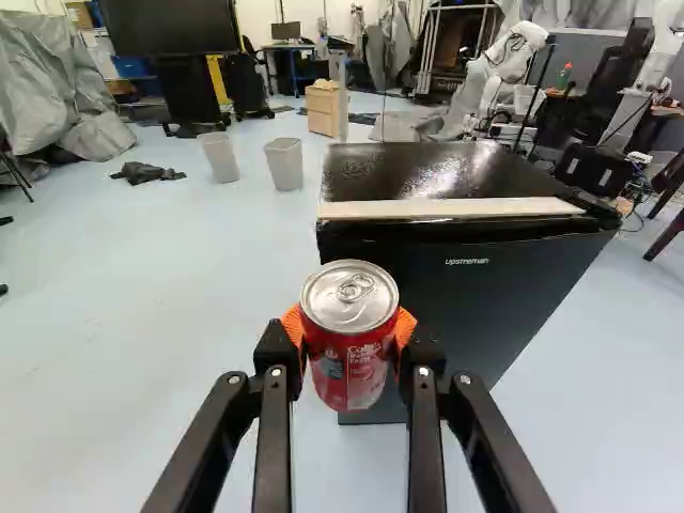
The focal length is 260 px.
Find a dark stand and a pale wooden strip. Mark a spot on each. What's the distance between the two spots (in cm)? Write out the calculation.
Dark stand: pixel (188, 486), depth ~ 8.0 cm
Pale wooden strip: pixel (466, 207), depth ~ 42.5 cm
Offset across the image ~ 29.6 cm
Depth offset = 42.5 - 8.0 = 34.5 cm
Distance = sqrt(offset across the image**2 + depth offset**2) = sqrt(29.6**2 + 34.5**2) = 45.5 cm
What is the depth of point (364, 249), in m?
0.406
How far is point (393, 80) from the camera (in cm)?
684.0
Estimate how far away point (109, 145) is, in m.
3.109
